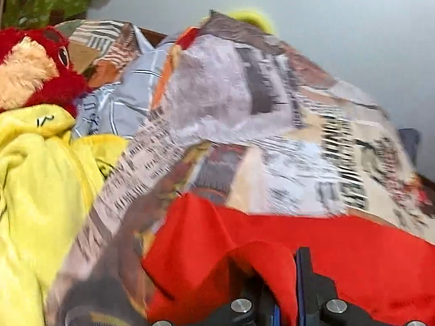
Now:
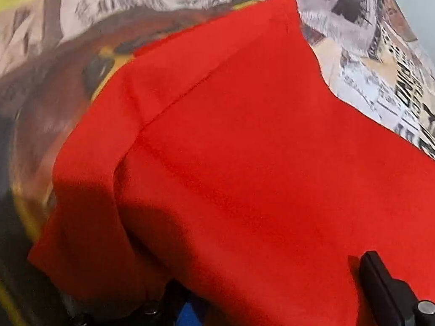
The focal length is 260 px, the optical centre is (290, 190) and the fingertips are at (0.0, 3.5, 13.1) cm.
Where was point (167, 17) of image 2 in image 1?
[152, 197]
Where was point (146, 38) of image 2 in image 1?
[149, 219]
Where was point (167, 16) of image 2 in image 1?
[152, 195]
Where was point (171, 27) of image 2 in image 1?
[157, 201]
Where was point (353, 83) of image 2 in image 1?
[277, 172]
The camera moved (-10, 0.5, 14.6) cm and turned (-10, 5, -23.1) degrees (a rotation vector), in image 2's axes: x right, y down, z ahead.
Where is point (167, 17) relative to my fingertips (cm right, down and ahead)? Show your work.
In image 1: (152, 197)
Lens distortion: too large to triangulate
Depth ≈ 14.7 cm
Right of the camera ≈ -9.3 cm
Down from the camera ≈ -13.0 cm
From the fingertips = (right, down, depth) − fingertips = (-9.3, -13.0, 14.7) − (0.0, 3.5, 13.1) = (-9.3, -16.5, 1.6) cm
Is that point where the fingertips would close? no
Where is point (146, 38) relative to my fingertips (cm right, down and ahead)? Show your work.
In image 1: (149, 219)
Lens distortion: too large to triangulate
Depth ≈ 12.5 cm
Right of the camera ≈ -9.1 cm
Down from the camera ≈ -9.6 cm
From the fingertips = (right, down, depth) − fingertips = (-9.1, -9.6, 12.5) − (0.0, 3.5, 13.1) = (-9.1, -13.1, -0.6) cm
Is that point where the fingertips would close? no
